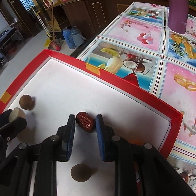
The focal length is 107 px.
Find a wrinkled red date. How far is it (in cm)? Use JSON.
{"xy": [86, 122], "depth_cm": 11.8}
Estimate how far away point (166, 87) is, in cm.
12.7
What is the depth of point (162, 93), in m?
0.125
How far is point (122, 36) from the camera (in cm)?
20.8
